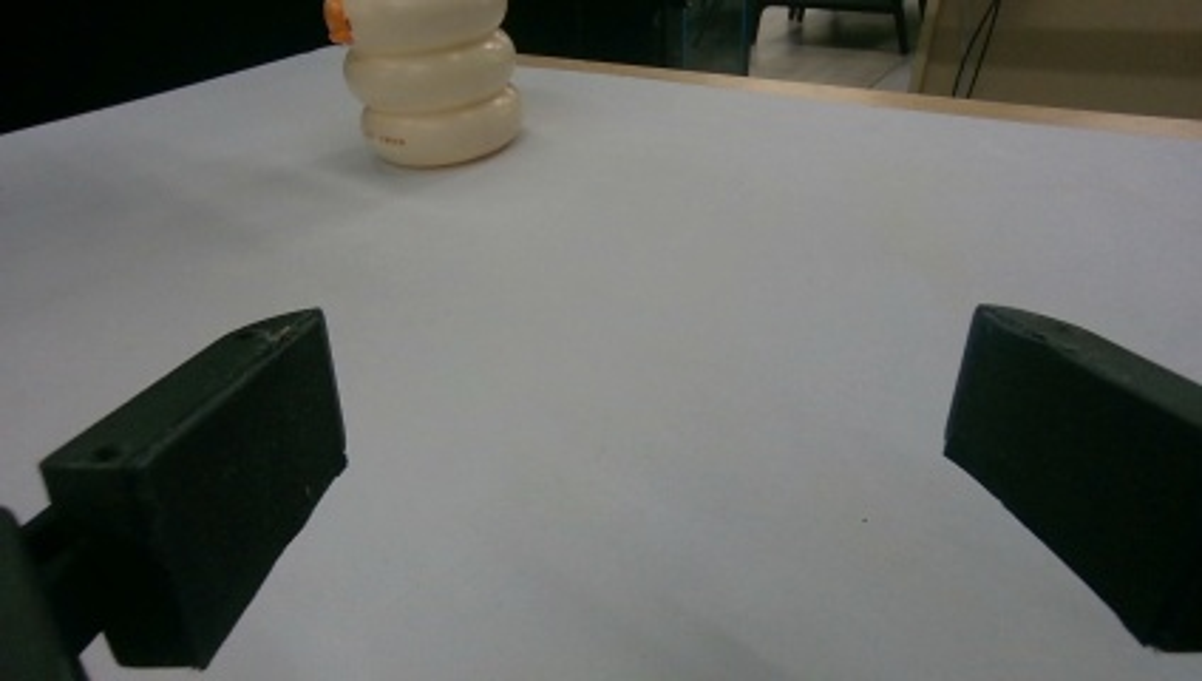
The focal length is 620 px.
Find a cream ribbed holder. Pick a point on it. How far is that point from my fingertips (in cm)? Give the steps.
Where the fingertips would meet: at (648, 376), depth ≈ 11.2 cm
Cream ribbed holder: at (426, 69), depth ≈ 34.0 cm
Forward = object depth - fingertip depth = 34.0 - 11.2 = 22.8 cm
Right of the fingertips ≈ -10.5 cm
Down from the fingertips ≈ -15.6 cm
Straight-line distance = √(forward² + right² + down²) = √(22.8² + (-10.5)² + (-15.6)²) = 29.6 cm
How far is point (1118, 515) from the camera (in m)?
0.066
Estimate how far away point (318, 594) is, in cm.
15.5
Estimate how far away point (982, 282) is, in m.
0.235
